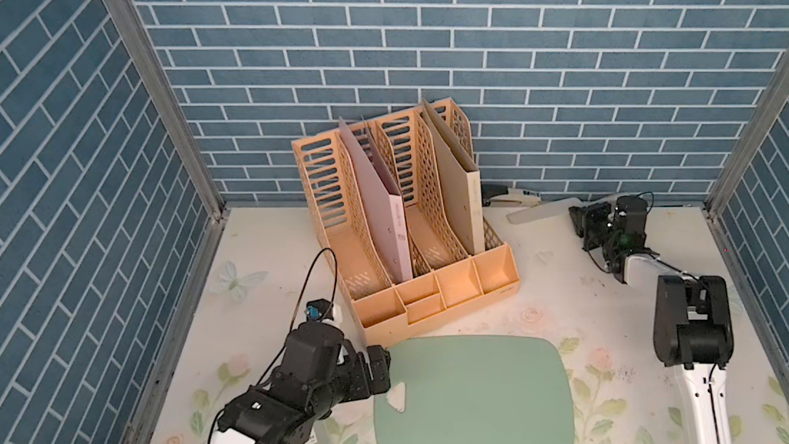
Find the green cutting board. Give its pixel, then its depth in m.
(473, 402), 0.923 m
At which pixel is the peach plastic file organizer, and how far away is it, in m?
(396, 198), 0.825 m
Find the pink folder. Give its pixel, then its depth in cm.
(384, 205), 83.4 cm
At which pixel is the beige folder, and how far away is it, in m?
(464, 176), 0.867 m
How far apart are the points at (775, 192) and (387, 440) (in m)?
0.900
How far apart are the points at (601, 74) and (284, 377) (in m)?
0.799
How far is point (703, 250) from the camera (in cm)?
117.8
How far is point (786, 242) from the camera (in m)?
1.022
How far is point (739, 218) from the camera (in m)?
1.198
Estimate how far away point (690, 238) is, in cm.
119.0
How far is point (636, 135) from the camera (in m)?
1.127
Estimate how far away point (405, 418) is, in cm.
91.0
